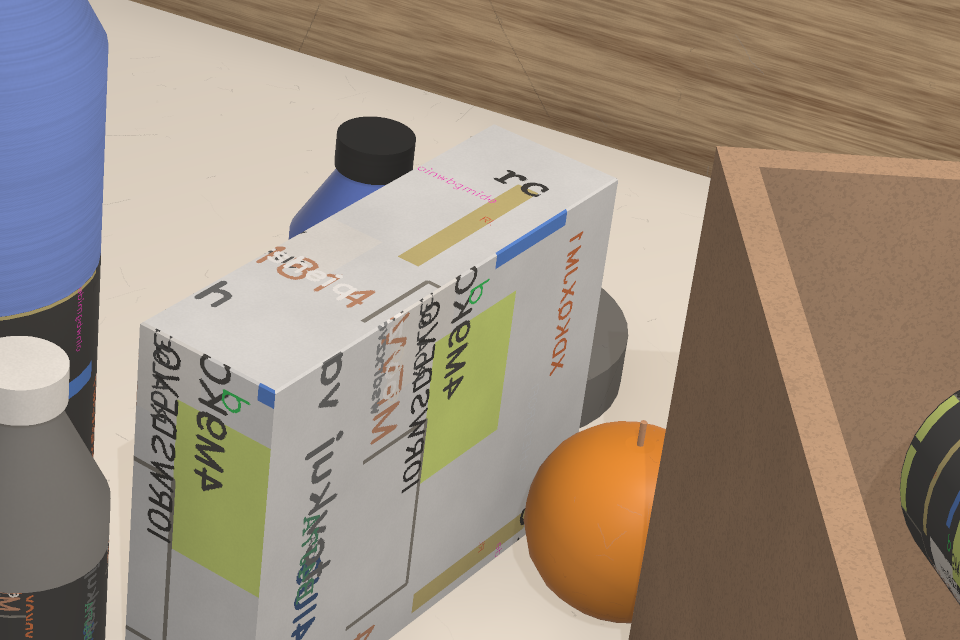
Estimate depth: point 89,226. A rough figure will do. Spell it out.
=> Eight hundred fifty-seven millimetres.
When you look at this picture and think about how far things are from the camera, which would you say is nearer, point 837,51 or point 552,330?
=> Point 552,330.
What's the distance from my viewpoint to the box at 366,402? A rough figure will do. Spell it out.
=> Eight hundred eighty-five millimetres.
Estimate depth: point 681,513. A rough figure will do. Spell it out.
=> Eight hundred seventy-nine millimetres.
I'm wondering how far the box at 366,402 is from point 552,330. A rough figure will do. Spell it out.
=> One hundred eighteen millimetres.
i need the depth for point 765,281
A rough figure will do. Spell it out.
=> Seven hundred eighty-seven millimetres.
